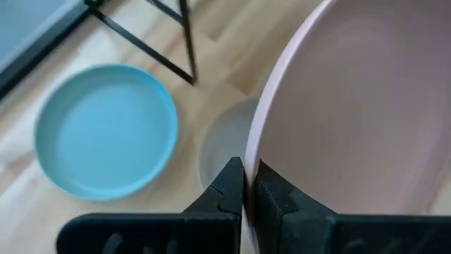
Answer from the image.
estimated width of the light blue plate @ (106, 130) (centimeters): 18.6
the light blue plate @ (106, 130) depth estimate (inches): 12.6
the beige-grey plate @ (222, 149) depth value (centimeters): 32.6
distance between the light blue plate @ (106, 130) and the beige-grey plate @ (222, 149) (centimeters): 16.6
